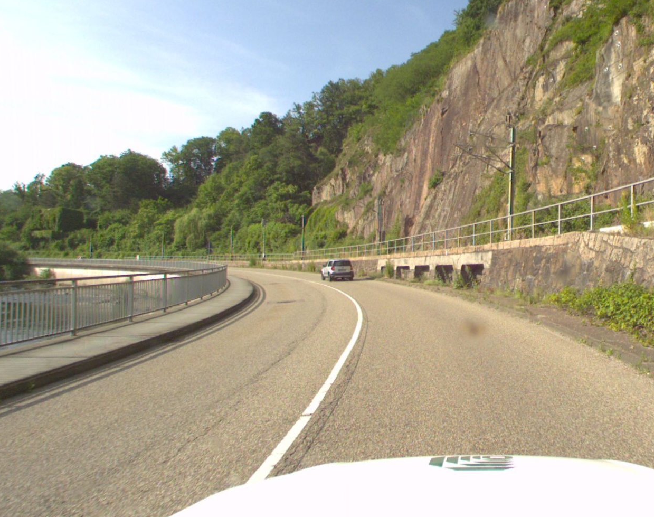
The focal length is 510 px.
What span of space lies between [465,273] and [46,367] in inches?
735

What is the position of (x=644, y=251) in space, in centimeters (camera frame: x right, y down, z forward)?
(656, -15, 937)

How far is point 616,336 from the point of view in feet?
27.7

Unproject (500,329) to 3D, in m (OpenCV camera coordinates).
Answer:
(3.91, 1.59, 10.97)

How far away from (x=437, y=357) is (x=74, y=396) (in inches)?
198

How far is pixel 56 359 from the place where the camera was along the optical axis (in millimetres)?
9859

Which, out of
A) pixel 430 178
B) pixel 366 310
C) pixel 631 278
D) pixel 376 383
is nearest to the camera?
pixel 376 383

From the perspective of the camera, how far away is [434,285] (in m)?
27.8

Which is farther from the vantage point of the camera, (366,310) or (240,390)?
(366,310)

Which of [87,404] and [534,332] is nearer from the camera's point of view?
[87,404]

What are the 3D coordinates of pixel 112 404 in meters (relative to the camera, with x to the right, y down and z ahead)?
(-2.49, 1.77, 7.22)

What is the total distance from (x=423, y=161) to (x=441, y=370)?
53835 mm

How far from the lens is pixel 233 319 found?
1743 cm

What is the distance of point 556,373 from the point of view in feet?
21.1

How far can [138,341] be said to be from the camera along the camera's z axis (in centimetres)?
1186

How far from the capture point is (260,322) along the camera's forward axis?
15977 mm

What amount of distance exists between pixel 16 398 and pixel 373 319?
328 inches

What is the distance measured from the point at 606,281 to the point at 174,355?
943 cm

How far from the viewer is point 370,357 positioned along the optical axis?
887 cm

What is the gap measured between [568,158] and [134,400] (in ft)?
91.0

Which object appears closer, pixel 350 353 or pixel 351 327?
pixel 350 353

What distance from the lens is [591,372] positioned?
6.35 meters

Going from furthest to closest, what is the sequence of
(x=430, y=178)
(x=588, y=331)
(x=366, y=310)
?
(x=430, y=178) > (x=366, y=310) > (x=588, y=331)
